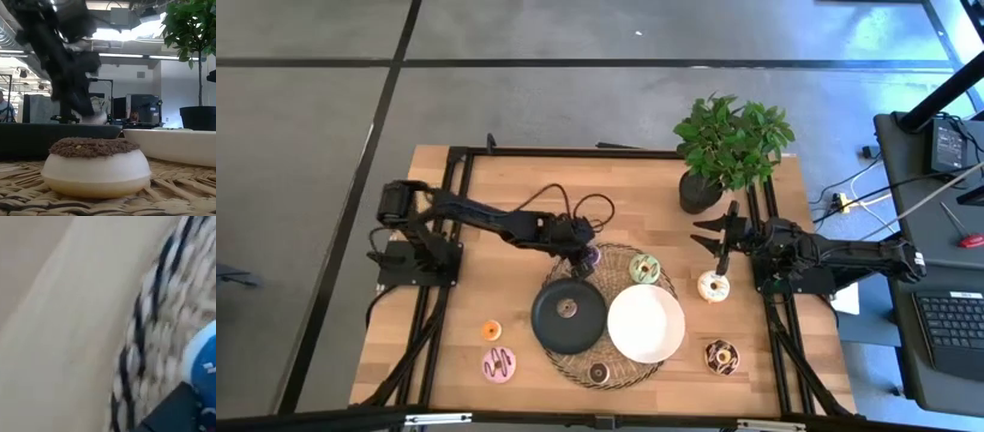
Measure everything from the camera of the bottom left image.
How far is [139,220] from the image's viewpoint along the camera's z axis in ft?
0.599

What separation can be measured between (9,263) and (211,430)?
0.129 metres

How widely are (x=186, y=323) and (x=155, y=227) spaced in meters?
0.056

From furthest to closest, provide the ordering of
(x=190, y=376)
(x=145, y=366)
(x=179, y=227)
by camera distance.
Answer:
(x=179, y=227), (x=145, y=366), (x=190, y=376)

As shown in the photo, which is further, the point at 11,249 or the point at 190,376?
the point at 11,249

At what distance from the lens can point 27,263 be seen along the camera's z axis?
17.9 centimetres

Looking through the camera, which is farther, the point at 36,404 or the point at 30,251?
the point at 30,251

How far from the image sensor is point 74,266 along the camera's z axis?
0.582 ft

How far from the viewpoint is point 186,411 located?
0.261 feet

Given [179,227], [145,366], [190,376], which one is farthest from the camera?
[179,227]

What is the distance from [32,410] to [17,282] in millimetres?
61

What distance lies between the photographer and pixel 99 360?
0.536 feet

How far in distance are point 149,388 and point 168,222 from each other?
0.088 m

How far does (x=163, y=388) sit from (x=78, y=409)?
0.127 ft

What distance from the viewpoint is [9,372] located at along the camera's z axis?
0.541 feet

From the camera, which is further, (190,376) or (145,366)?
(145,366)

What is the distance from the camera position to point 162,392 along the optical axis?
6.00 inches

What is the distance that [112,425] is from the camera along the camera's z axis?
0.153 metres

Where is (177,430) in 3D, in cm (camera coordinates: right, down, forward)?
(1.4, 2.2, 6.9)

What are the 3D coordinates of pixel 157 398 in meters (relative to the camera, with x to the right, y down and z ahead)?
(0.022, 0.033, 0.152)

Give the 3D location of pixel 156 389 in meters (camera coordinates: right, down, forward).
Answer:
(0.022, 0.029, 0.153)

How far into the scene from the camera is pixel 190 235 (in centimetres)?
17.5
